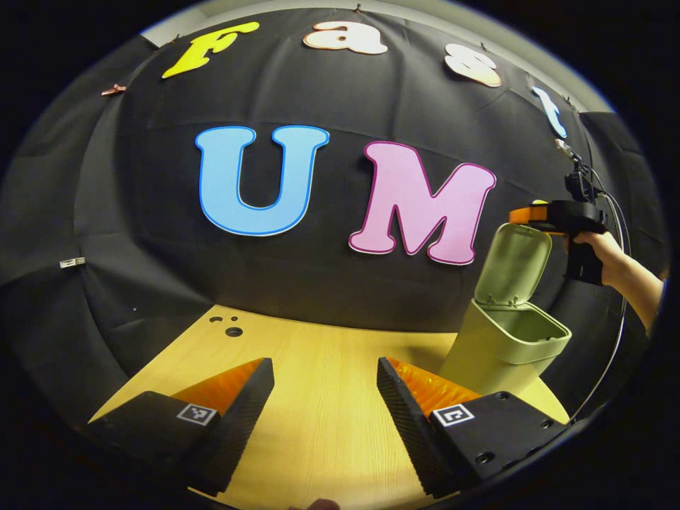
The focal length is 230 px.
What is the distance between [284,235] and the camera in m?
0.540

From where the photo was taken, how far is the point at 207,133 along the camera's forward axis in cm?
41.3

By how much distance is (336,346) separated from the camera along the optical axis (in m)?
0.593

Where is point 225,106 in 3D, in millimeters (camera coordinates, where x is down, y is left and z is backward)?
(-419, 270, -389)

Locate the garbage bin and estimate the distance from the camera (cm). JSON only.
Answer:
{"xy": [507, 350], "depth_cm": 24.6}

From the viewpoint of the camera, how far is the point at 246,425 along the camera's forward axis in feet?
0.248

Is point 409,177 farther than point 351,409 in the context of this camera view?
Yes

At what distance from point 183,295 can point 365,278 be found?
0.583 meters

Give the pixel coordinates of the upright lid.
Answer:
[512,263]

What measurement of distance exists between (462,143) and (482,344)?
0.522 m

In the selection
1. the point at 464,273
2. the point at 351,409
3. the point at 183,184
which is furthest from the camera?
the point at 464,273

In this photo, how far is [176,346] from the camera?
1.430 feet

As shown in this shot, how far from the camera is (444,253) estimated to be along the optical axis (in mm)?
559

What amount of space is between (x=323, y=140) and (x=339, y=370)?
24.27 inches

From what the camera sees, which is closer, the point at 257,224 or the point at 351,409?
the point at 351,409

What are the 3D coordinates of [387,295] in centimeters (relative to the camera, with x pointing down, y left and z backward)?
(12.8, -13.5, -61.6)

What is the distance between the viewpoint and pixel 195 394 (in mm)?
77

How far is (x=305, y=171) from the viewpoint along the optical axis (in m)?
0.477

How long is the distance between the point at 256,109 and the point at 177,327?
0.792 metres
